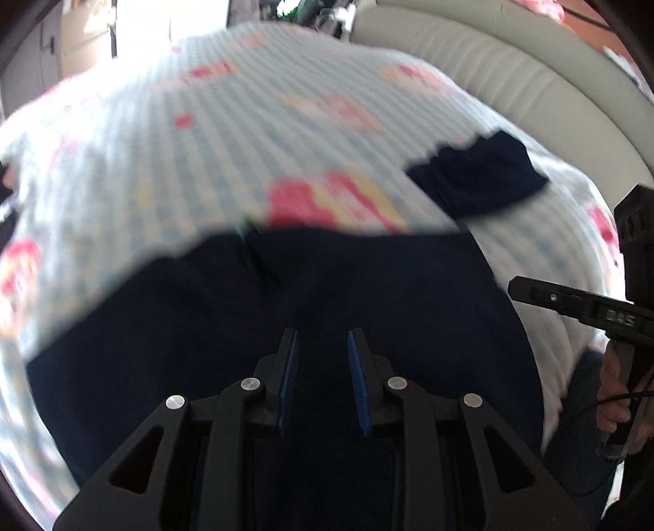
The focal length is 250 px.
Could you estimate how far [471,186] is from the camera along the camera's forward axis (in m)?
0.264

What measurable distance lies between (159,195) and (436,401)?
0.894 feet

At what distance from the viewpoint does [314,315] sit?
0.164 meters

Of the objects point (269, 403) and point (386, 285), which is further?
point (386, 285)

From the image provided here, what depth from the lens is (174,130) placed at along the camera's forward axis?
27.6 cm

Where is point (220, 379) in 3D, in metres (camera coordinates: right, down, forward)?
(-0.060, 0.064, 0.131)

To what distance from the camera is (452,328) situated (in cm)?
17.5

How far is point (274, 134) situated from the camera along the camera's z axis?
29.6 centimetres

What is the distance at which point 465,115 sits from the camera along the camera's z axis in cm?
39.1

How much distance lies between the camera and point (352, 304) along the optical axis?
17.3cm

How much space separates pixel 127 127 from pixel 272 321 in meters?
0.419

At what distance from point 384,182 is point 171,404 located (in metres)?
0.282

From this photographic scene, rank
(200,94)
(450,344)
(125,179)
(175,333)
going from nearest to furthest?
(175,333) → (450,344) → (125,179) → (200,94)

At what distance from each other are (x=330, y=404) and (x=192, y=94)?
0.541m

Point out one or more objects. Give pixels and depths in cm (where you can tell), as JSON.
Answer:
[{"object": "blue checked blanket", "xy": [204, 135], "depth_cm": 27.4}, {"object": "grey padded headboard", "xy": [510, 73]}, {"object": "folded navy garment", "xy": [478, 179], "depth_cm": 26.5}, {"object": "dark navy garment", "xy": [327, 294], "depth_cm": 17.4}]

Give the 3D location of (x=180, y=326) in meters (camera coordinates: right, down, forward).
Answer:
(-0.090, 0.035, 0.140)

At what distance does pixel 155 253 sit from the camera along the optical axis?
17.4 centimetres

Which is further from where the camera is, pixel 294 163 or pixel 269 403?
pixel 294 163
